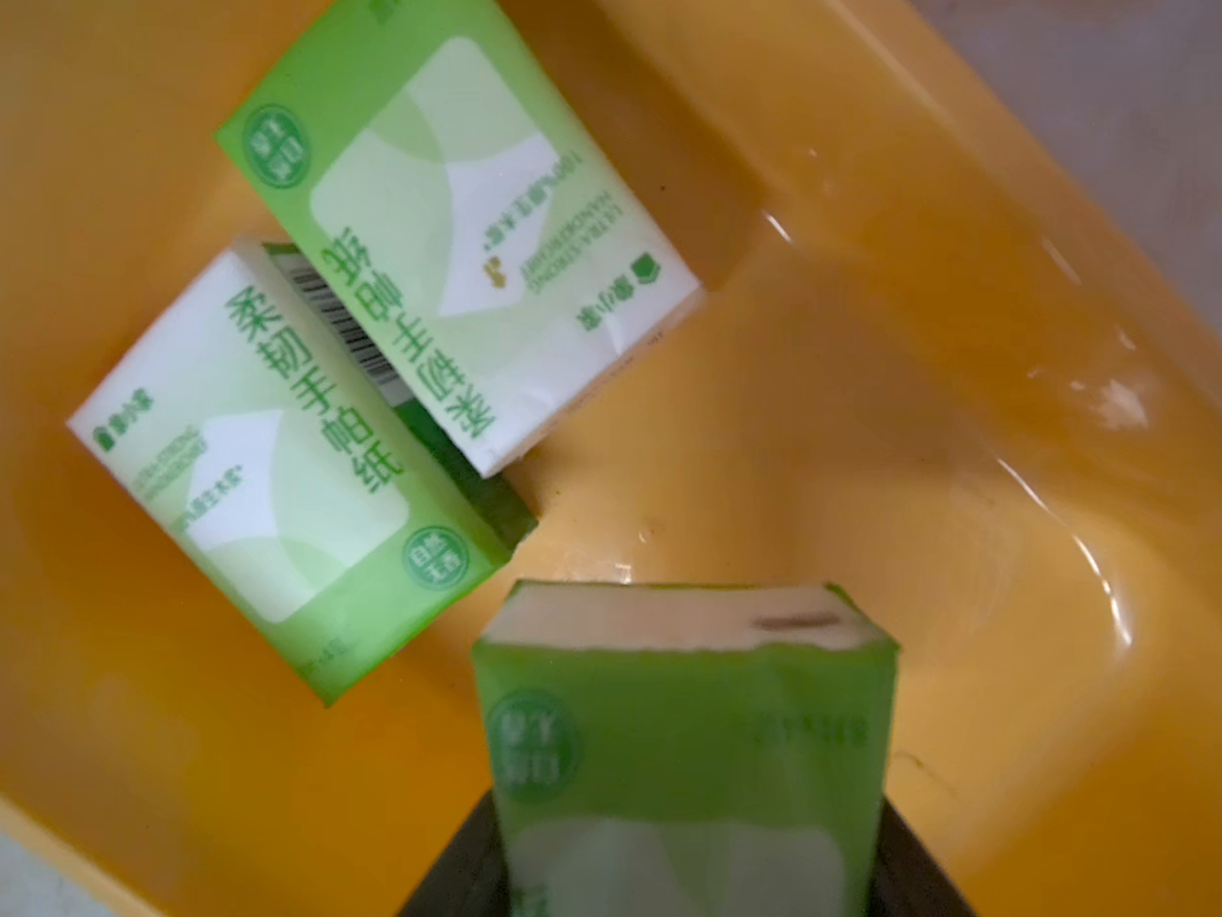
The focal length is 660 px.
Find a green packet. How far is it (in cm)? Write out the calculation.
Pixel: (240, 425)
Opposite edges: (196, 564), (382, 390)
Apparent span = sqrt((382 - 196)^2 + (564 - 390)^2) = 255 px
Real span: about 5.0 cm
Distance = focal length * real span / apparent span = 660 * 5.0 / 255 = 12.9 cm
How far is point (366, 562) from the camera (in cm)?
12.8
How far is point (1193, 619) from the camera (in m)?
0.141
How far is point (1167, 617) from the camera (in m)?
0.147
